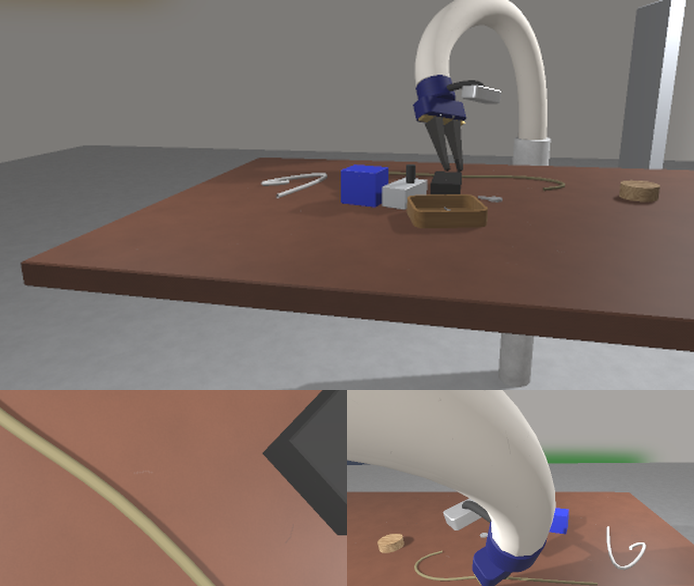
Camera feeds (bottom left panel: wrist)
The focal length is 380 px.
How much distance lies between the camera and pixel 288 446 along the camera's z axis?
0.457ft

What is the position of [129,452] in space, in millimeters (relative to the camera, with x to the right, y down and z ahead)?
(-17, -13, 143)

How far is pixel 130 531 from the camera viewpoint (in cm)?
13.9

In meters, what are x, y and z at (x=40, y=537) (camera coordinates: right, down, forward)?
(-0.048, 0.018, 0.131)

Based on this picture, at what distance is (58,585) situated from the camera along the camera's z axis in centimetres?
13.0

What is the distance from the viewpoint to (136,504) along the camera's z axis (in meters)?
0.141

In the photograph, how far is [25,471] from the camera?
0.133 meters

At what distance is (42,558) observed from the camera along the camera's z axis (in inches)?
5.12

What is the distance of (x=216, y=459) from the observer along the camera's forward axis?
0.151 m

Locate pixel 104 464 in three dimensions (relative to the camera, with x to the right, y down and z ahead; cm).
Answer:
(-2.6, -0.9, 14.0)

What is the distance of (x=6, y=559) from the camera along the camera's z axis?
127 mm

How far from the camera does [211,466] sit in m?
0.150
